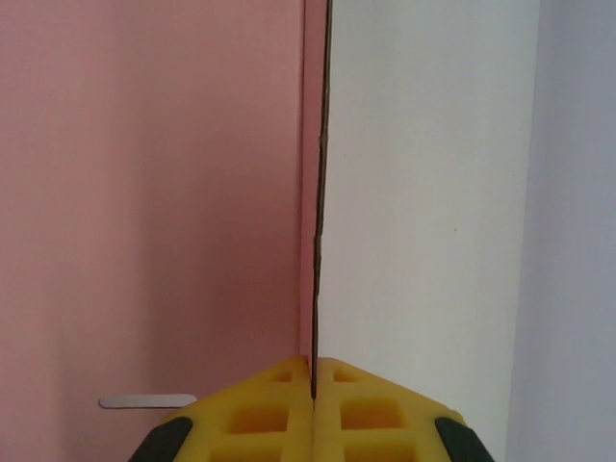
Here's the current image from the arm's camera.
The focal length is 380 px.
The pink sheet at 154,192 has a depth from the camera of 14.1 centimeters.
Of the surface at 543,169 and the surface at 150,74, the one in front from the camera's view is the surface at 150,74.
The range from the camera to the surface at 536,27 is 39.6 centimeters.
